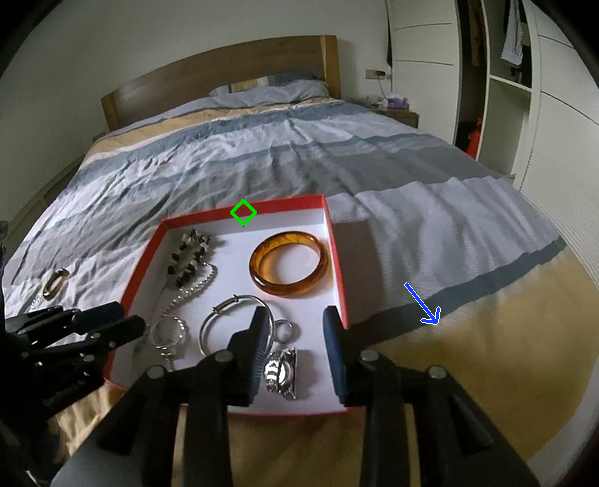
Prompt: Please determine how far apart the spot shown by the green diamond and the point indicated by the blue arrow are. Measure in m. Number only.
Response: 0.226

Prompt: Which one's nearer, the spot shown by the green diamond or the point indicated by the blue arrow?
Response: point indicated by the blue arrow

